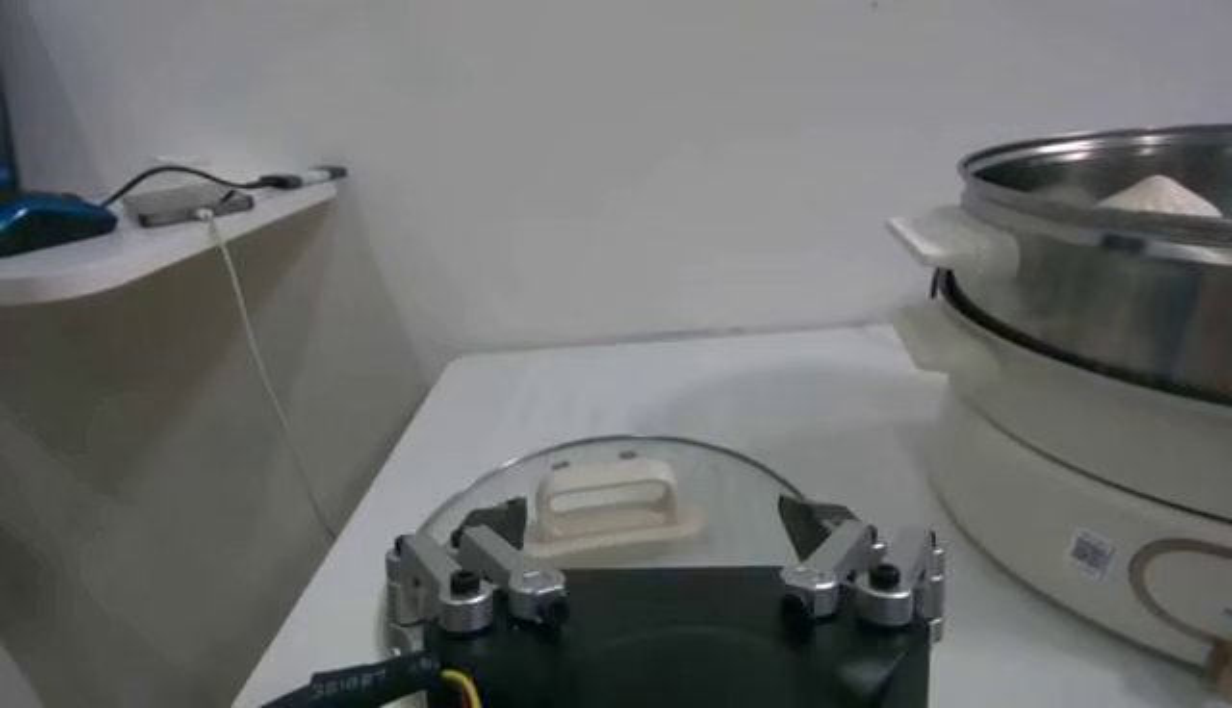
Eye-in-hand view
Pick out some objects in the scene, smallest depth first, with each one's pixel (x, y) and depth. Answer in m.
white electric cooker: [1109, 497], 0.301 m
metal steamer pot: [1028, 252], 0.305 m
glass pot lid: [618, 501], 0.393 m
white wall shelf: [101, 264], 0.393 m

